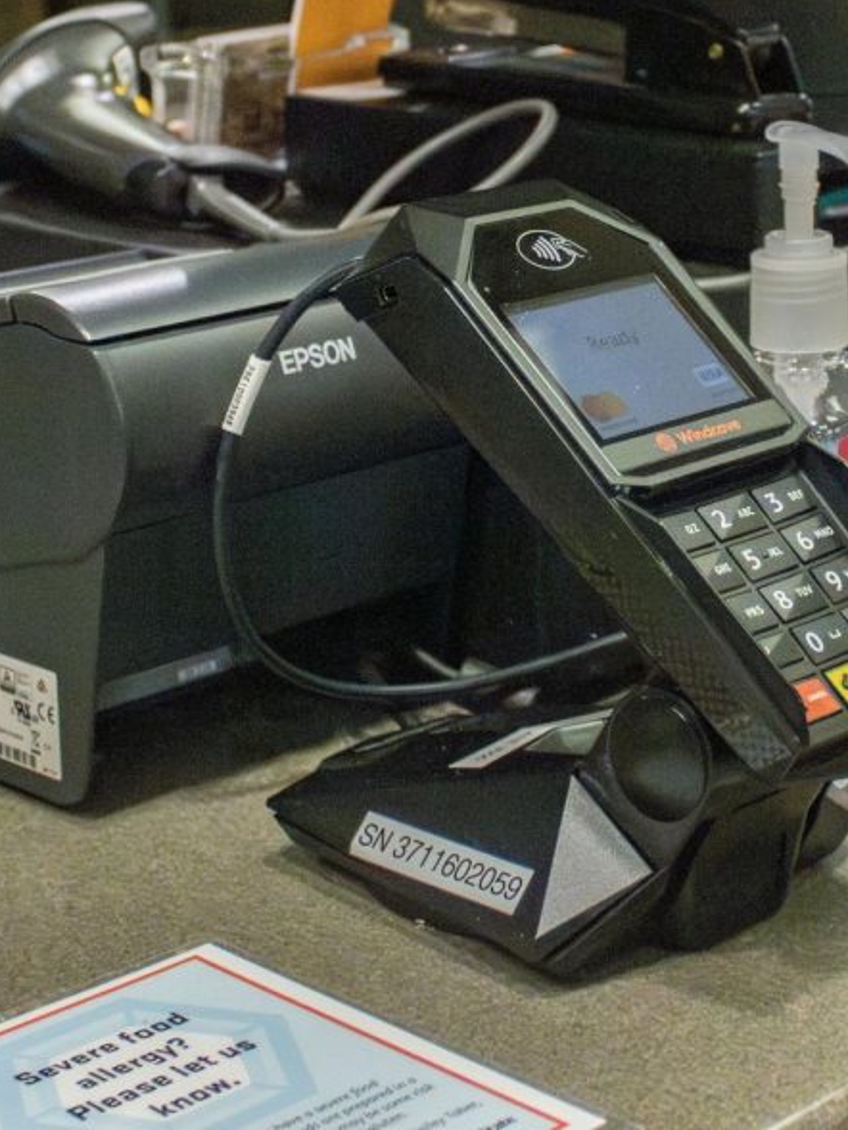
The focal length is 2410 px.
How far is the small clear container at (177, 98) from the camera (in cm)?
108.8
